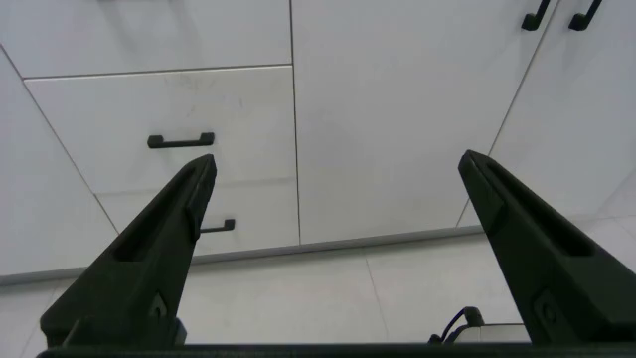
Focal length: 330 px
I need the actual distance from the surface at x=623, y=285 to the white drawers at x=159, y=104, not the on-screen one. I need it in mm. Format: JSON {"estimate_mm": 538}
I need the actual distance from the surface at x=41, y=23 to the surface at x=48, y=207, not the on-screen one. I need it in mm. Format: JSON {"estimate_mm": 330}
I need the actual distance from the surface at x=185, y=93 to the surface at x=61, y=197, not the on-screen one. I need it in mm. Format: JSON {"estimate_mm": 312}
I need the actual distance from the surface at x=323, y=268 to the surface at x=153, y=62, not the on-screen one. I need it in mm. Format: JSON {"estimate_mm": 594}
